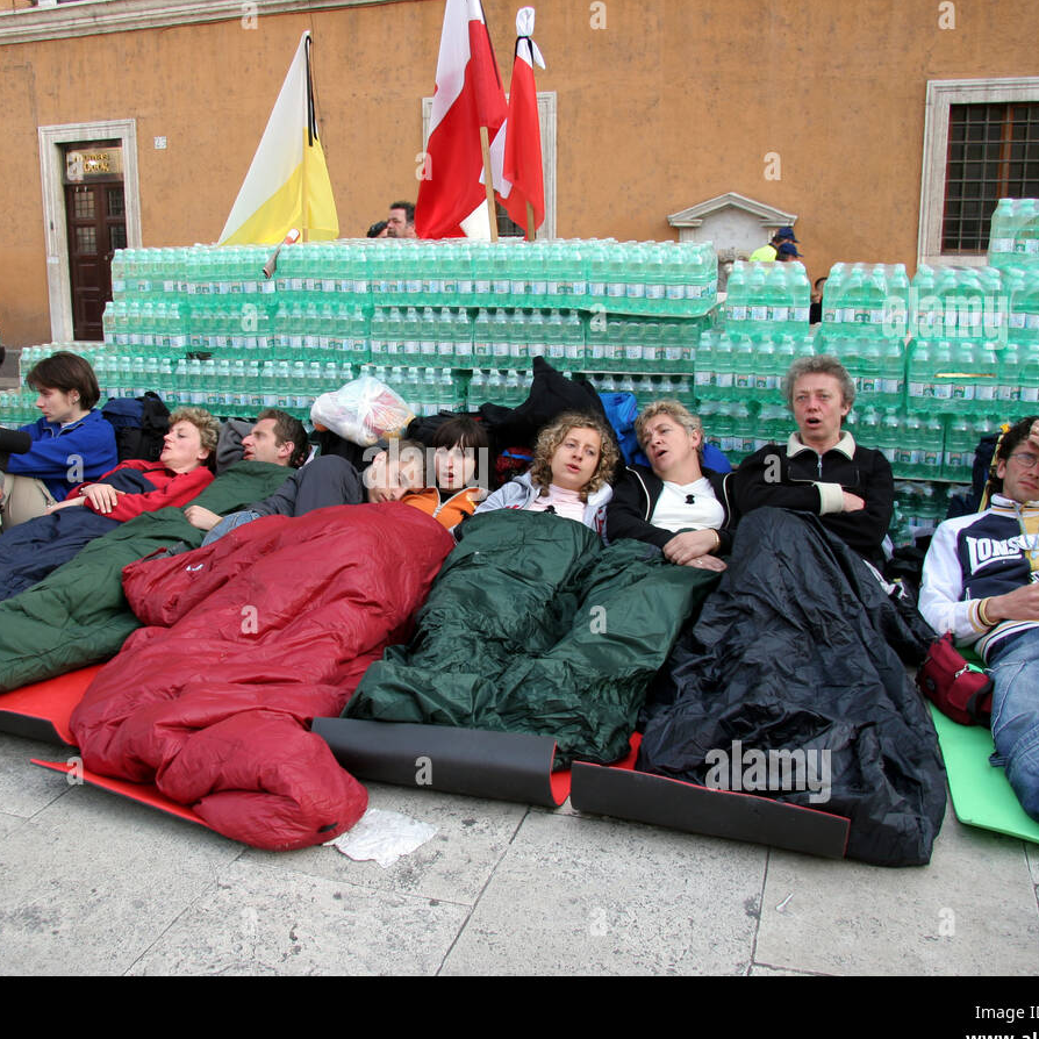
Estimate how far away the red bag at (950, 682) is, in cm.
357.2
